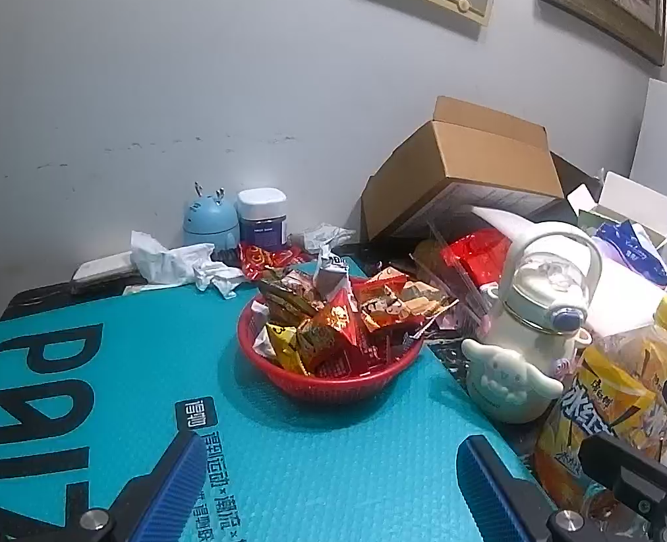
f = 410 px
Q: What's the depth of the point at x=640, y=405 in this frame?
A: Roughly 20.2 cm.
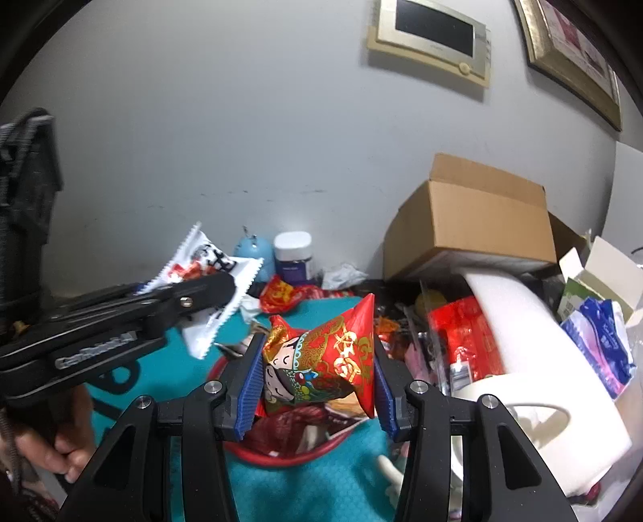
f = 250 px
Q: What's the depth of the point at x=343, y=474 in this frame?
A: Roughly 19.4 cm.
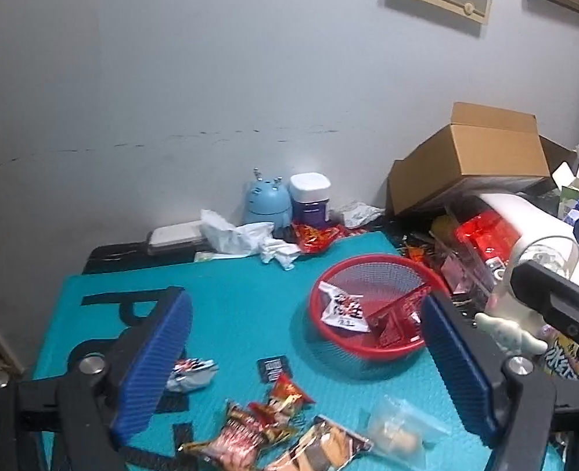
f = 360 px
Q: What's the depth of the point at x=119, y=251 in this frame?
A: Roughly 62.9 cm.
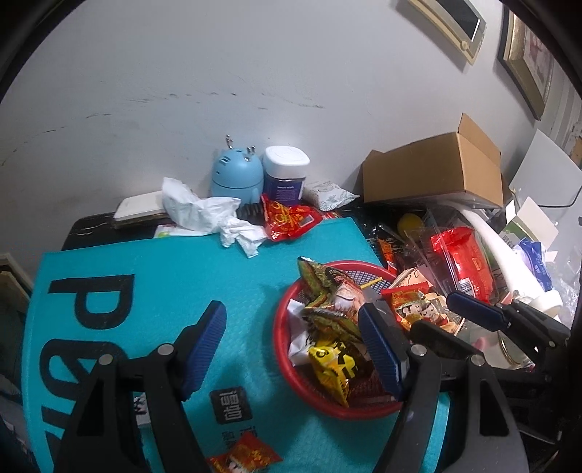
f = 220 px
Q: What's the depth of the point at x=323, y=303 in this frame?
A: Roughly 17.4 cm.
